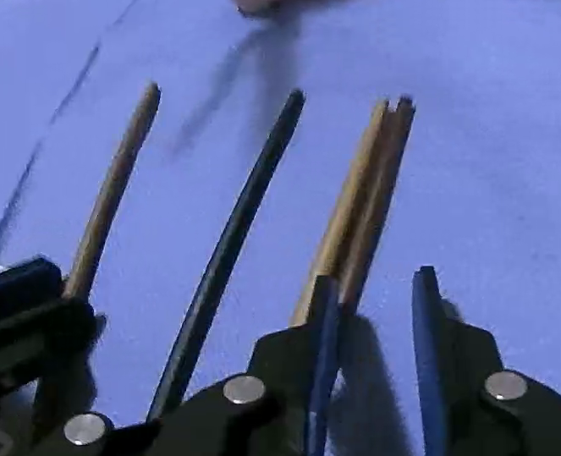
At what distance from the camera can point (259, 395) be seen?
3.20 inches

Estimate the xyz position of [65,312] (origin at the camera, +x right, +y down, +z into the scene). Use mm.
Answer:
(-69, 28, 155)

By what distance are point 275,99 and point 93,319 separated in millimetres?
103

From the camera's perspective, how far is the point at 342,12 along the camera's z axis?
20.4 cm

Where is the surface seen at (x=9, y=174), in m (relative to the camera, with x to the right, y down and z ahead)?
(-0.132, -0.021, 0.226)

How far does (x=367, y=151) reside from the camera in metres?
0.159

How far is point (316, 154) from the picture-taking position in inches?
6.76

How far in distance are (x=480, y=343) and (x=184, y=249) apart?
10.7cm

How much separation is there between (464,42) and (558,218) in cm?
8.0

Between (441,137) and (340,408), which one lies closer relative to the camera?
(340,408)

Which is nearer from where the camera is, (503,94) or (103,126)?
(503,94)

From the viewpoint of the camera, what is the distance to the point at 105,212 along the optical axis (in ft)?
0.618

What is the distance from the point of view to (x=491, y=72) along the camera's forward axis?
0.539 ft

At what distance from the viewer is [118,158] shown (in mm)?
199

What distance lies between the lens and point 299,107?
0.603 ft

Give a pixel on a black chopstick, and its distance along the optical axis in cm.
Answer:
(233, 246), 16.2 cm

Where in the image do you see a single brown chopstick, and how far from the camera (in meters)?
[112, 186], 0.193 meters

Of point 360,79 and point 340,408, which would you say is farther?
point 360,79
